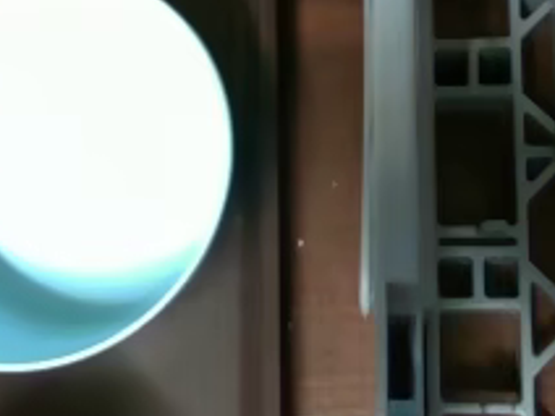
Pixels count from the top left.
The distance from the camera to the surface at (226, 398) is 10.5 inches.
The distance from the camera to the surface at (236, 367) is 10.6 inches.
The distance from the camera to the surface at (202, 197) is 10.8 inches.
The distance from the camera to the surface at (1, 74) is 11.0 inches.
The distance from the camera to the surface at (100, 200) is 11.2 inches.
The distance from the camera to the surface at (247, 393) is 10.5 inches.
